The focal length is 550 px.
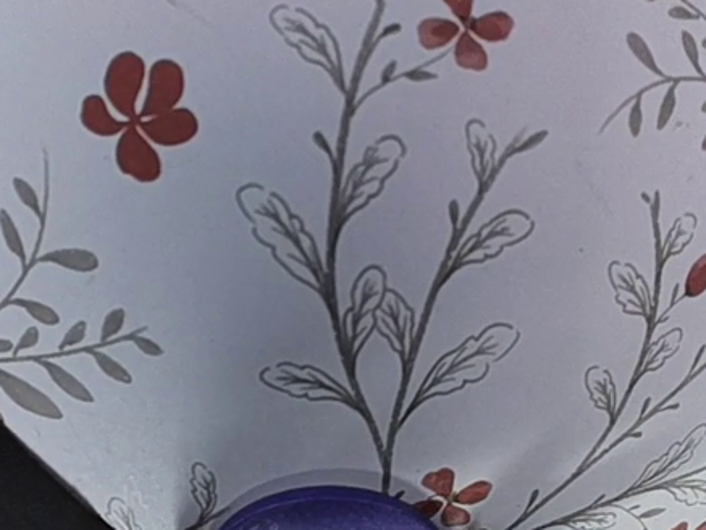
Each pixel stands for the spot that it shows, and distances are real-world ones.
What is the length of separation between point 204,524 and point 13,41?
0.09 meters

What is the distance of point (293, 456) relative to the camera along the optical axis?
0.09 meters

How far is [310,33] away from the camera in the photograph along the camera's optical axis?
0.07 metres

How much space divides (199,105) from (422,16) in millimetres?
32

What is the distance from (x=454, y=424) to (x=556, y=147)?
45mm

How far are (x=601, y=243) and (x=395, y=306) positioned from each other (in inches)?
1.29

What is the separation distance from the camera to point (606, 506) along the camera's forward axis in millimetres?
92

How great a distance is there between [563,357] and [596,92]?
0.04m

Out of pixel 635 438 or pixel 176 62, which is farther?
pixel 635 438

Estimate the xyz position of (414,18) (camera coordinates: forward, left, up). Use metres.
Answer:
(0.067, -0.008, 0.032)

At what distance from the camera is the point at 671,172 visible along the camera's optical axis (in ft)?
0.24

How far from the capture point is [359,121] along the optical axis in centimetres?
7.1

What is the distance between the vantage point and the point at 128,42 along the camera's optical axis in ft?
0.22

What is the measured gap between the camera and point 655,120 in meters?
0.07

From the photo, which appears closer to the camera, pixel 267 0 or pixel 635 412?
pixel 267 0

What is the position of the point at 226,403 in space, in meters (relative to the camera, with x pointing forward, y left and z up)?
(0.081, 0.019, -0.021)

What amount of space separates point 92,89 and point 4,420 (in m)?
0.06

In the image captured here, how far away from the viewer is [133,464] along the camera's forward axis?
0.08 metres

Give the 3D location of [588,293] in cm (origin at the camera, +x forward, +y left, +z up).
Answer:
(7.9, -3.6, -0.4)

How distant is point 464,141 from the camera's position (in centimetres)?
7.2
